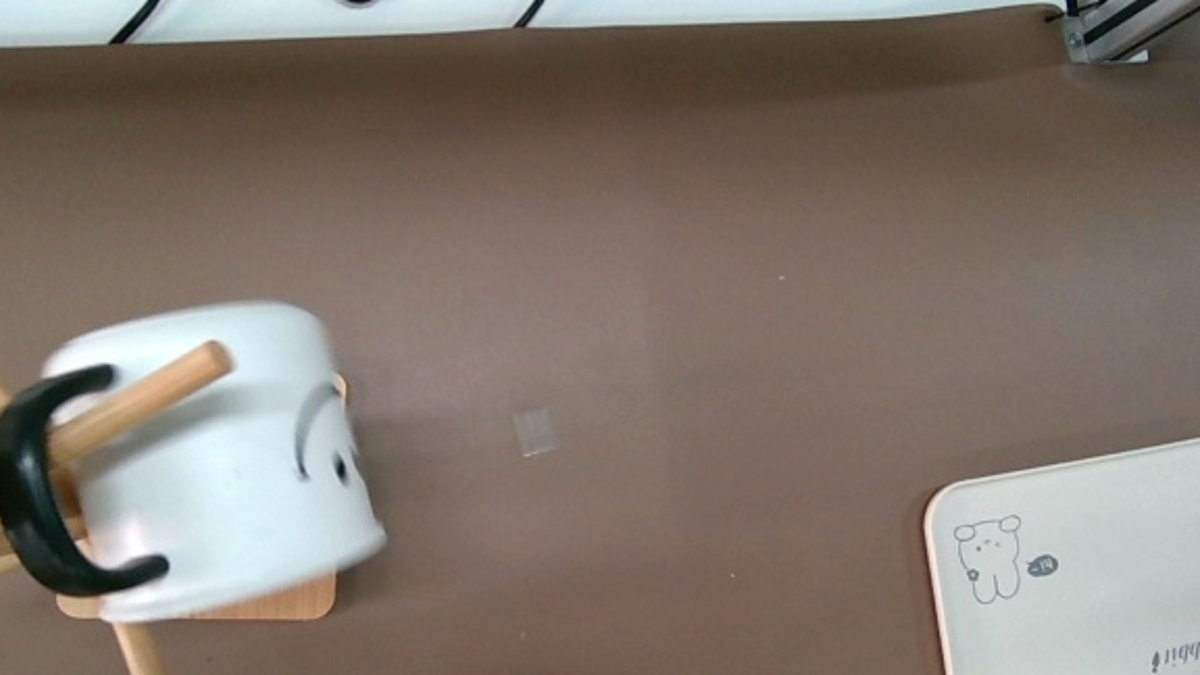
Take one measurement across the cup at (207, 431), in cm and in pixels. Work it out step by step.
Physical span: about 8.4 cm
Edges: (178, 314), (249, 599)
Apparent span = sqrt((249 - 178)^2 + (599 - 314)^2) = 294 px
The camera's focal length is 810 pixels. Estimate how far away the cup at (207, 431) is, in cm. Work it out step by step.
Depth = focal length * physical span / apparent span = 810 * 8.4 / 294 = 23.1 cm
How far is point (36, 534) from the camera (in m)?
0.203
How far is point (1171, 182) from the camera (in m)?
0.671
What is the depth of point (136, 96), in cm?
51.1
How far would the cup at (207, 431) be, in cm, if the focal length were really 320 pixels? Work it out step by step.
Depth = focal length * physical span / apparent span = 320 * 8.4 / 294 = 9.1 cm
